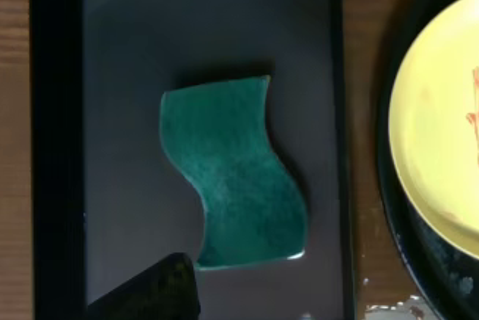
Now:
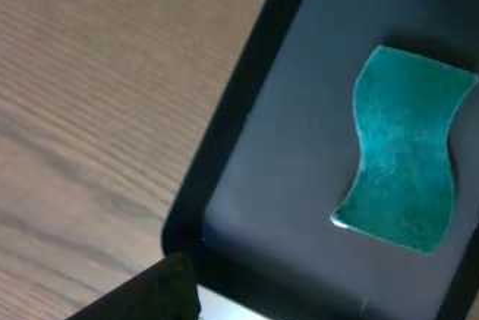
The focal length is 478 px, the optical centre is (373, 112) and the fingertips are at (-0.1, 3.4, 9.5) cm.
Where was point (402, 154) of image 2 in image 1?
[230, 178]
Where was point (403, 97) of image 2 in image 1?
[205, 129]
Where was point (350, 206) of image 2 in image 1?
[208, 249]
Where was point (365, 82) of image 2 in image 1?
[168, 133]
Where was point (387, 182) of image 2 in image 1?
[230, 210]
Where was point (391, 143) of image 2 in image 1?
[217, 174]
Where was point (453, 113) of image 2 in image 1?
[262, 120]
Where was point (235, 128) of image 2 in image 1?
[73, 231]
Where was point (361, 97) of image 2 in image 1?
[171, 148]
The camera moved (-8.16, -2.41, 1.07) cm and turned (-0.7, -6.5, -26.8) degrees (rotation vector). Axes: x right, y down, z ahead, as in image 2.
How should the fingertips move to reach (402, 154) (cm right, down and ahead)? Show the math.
Match in image 1: (230, 178)
Lens distortion: small
Without the rotation = (230, 178) rotated by (0.7, 6.5, 26.8) degrees = (273, 113)
Disparity in x = 273 − 402 = -129 px
Pixels from centre = 273 − 373 = -100 px
Depth = (focal length × move right − pixels from centre × move ahead) ÷ disparity = (478 × (-8.16) − (-100) × 1.07) ÷ (-129) = (-3900.48 − (-107)) ÷ (-129) = -3793.48 ÷ (-129) = 29.4 cm
Right of the camera = (x − centre x) × depth ÷ focal length = (402 − 373) × 29.4 ÷ 478 = 1.8 cm
Down from the camera = (y − centre y) × depth ÷ focal length = (154 − 112) × 29.4 ÷ 478 = 2.6 cm
Offset = (right, down, depth) − fingertips = (1.8, 2.6, 29.4) − (-0.1, 3.4, 9.5) = (1.9, -0.8, 19.9) cm
If I closed now, would that point be between the fingertips? no
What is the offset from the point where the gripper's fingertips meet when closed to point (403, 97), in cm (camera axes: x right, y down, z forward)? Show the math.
Match in image 1: (205, 129)
Lens distortion: small
Without the rotation = (205, 129) rotated by (0.7, 6.5, 26.8) degrees = (273, 60)
Disparity in x = 273 − 403 = -130 px
Pixels from centre = 273 − 373 = -100 px
Depth = (focal length × move right − pixels from centre × move ahead) ÷ disparity = (478 × (-8.16) − (-100) × 1.07) ÷ (-130) = (-3900.48 − (-107)) ÷ (-130) = -3793.48 ÷ (-130) = 29.2 cm
Right of the camera = (x − centre x) × depth ÷ focal length = (403 − 373) × 29.2 ÷ 478 = 1.8 cm
Down from the camera = (y − centre y) × depth ÷ focal length = (97 − 112) × 29.2 ÷ 478 = -0.9 cm
Offset = (right, down, depth) − fingertips = (1.8, -0.9, 29.2) − (-0.1, 3.4, 9.5) = (1.9, -4.3, 19.7) cm
If I closed now, would that point be between the fingertips? no
